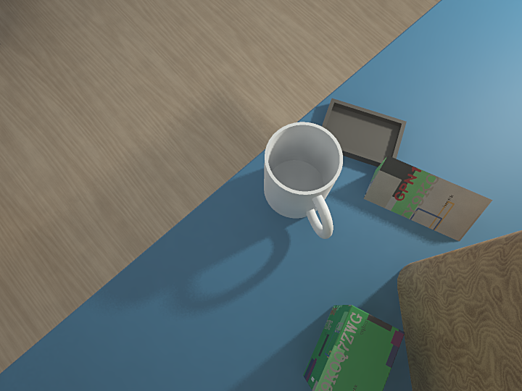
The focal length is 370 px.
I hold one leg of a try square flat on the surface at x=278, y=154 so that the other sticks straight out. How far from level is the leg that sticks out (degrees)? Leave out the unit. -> 0
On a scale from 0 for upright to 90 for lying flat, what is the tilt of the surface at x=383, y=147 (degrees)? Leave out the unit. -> 90
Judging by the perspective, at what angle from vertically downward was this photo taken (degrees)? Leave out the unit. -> 17
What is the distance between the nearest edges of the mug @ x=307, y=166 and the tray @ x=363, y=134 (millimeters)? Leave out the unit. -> 22
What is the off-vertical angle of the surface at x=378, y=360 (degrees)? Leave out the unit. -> 90
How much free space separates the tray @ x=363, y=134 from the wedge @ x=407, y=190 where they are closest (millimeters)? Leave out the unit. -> 4
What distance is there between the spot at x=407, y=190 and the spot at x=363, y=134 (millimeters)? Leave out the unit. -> 87
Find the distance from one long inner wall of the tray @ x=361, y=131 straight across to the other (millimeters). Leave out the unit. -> 53
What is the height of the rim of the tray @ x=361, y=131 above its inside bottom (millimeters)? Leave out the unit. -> 8
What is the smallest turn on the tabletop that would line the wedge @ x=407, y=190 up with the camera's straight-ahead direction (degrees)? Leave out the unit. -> 64
